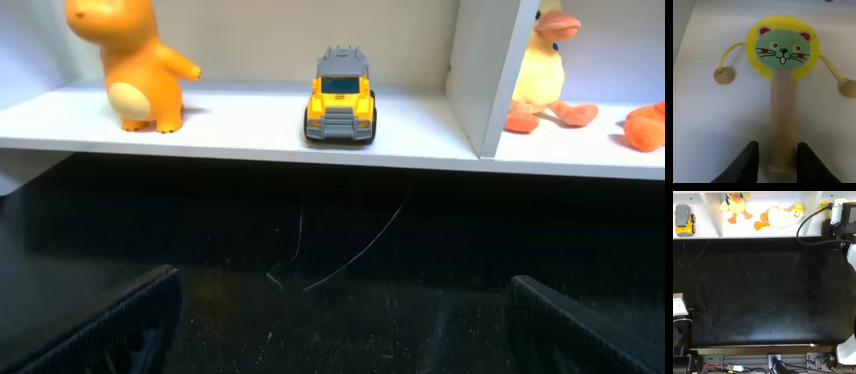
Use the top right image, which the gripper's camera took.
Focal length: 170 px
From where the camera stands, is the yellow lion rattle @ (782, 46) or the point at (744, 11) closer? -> yellow lion rattle @ (782, 46)
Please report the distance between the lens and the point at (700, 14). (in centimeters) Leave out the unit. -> 13.6
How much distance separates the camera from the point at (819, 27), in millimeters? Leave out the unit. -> 124
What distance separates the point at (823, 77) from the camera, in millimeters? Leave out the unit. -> 113
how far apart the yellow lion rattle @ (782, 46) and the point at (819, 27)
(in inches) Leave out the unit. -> 1.9
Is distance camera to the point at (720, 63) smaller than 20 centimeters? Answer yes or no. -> yes
